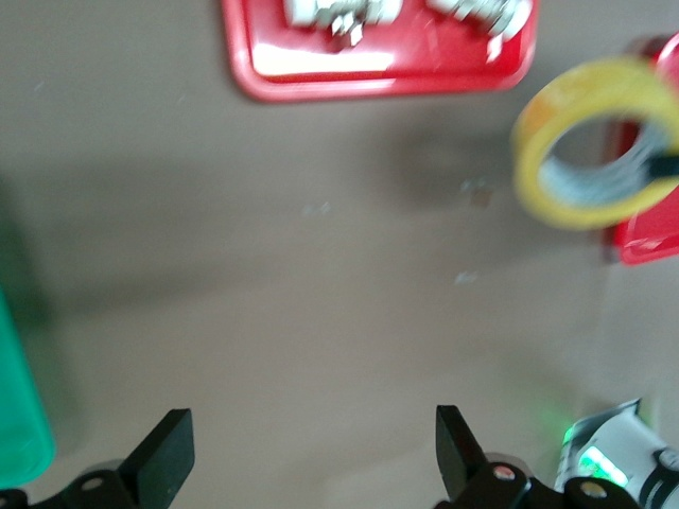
[INFO] the tape at 527,143 L/R: right
[INFO] tool-frame up/down offset to the tape at 527,143: up 141mm
[INFO] tool tip to the tape at 527,143 along axis: 182mm
